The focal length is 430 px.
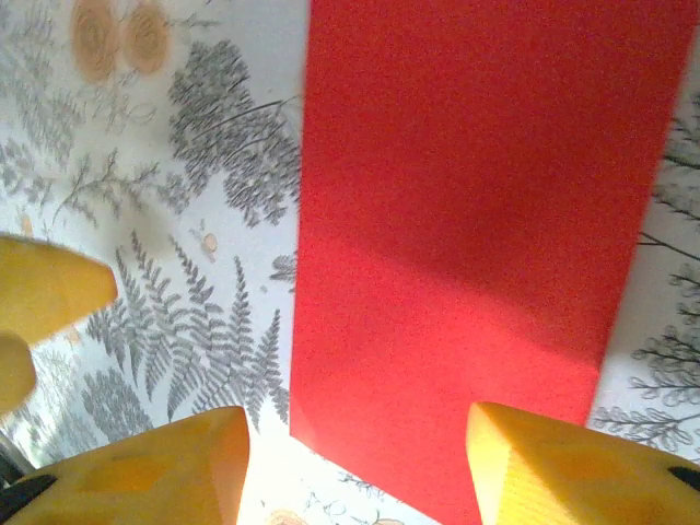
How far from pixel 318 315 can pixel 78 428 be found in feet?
0.786

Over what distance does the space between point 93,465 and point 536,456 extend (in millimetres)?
70

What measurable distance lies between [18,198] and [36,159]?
0.041m

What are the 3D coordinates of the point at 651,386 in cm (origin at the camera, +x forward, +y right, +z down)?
(10.5, 7.4, 3.1)

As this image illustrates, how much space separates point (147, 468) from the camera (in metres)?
0.071

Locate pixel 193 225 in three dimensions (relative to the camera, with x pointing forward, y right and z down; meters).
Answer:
(0.186, -0.070, -0.016)

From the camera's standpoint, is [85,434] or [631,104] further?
[85,434]

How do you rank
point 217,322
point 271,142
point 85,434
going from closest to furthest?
point 271,142 < point 217,322 < point 85,434

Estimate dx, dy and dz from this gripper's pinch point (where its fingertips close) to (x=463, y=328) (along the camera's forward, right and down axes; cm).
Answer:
(3.5, 3.2, -1.6)

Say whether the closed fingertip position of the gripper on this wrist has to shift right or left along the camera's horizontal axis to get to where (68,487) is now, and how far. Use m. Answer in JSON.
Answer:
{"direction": "left", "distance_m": 0.042}

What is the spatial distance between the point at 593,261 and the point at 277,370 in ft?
0.400

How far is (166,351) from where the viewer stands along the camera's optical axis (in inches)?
8.43

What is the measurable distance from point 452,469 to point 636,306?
0.251 ft

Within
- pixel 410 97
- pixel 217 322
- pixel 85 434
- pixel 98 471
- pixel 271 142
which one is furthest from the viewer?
pixel 85 434

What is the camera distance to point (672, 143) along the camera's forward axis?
94 millimetres

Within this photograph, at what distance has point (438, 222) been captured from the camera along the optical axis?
12.6 centimetres

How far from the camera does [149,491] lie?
60 mm

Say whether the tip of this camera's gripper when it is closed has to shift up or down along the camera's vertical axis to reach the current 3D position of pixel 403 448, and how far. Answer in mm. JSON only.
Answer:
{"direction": "down", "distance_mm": 29}

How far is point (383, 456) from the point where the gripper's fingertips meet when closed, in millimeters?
70

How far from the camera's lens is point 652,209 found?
98mm

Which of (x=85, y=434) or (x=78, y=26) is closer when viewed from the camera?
(x=78, y=26)

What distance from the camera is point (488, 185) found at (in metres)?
0.116

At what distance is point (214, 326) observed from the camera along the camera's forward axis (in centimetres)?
19.0

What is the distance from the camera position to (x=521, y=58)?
107 millimetres

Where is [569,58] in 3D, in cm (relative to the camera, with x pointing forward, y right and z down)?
(10.1, 5.2, -4.9)

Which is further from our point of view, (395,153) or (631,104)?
(395,153)

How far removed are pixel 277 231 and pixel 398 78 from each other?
6.9cm
